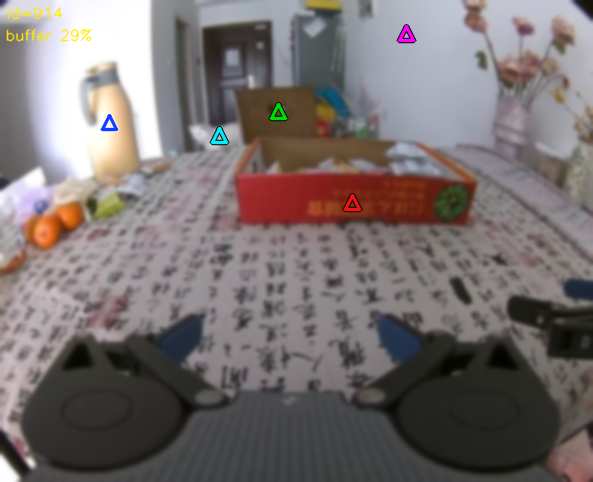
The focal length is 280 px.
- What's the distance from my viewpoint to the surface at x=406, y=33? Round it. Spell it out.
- Fifty inches
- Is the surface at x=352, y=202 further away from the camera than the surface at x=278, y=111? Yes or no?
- No
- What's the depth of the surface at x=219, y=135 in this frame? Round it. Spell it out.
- One hundred inches
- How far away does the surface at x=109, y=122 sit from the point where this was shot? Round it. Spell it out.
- Twenty inches
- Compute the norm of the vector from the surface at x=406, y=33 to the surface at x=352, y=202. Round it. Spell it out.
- Sixty-eight inches
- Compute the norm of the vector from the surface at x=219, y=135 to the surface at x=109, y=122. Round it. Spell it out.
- Eighty-six inches
